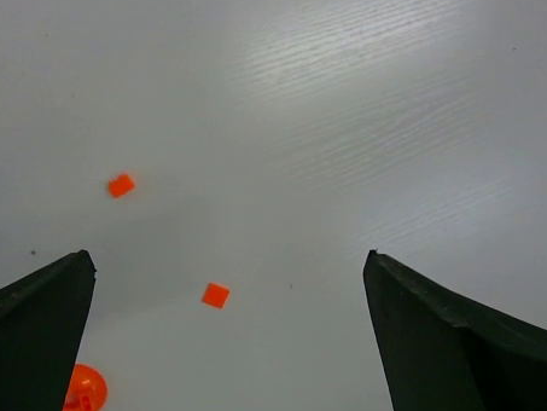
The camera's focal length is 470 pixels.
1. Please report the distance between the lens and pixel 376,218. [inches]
about 14.4 in
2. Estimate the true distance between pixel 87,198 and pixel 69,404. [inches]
about 6.1 in
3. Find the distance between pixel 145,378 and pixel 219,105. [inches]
about 8.4 in
